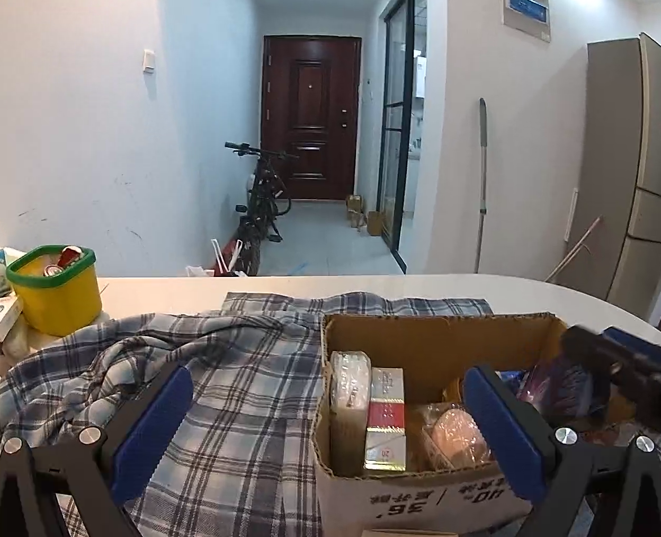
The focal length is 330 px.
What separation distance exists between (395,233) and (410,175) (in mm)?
492

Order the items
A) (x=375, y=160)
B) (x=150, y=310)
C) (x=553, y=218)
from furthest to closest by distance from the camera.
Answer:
(x=375, y=160), (x=553, y=218), (x=150, y=310)

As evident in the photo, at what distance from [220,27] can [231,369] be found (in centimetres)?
230.6

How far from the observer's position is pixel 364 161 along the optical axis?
360.3 centimetres

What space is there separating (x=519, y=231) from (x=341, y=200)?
282.8 cm

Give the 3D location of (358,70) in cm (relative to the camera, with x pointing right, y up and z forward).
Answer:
(34.5, 245.0, 348.5)

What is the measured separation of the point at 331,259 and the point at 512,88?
1.729 m

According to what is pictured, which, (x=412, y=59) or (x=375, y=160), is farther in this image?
(x=375, y=160)

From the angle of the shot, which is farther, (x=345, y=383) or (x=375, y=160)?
(x=375, y=160)

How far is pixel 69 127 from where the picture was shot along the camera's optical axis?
23.43 inches

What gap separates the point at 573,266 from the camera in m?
1.531

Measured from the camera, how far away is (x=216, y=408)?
0.254 m

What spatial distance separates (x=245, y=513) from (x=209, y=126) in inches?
82.41

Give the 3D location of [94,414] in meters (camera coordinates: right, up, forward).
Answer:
(-0.195, -0.120, 0.196)

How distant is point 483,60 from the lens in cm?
119.8

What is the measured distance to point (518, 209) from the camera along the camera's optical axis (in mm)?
1506

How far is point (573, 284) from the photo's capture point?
5.030ft

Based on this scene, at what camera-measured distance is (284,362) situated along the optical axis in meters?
0.317

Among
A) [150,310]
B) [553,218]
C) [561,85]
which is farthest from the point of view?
[553,218]

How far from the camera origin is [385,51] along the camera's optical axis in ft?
8.638

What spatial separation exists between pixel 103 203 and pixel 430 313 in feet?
3.186

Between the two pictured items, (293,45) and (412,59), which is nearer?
(412,59)

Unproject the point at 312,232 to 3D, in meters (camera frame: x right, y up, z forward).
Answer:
(-0.172, 0.337, 3.065)
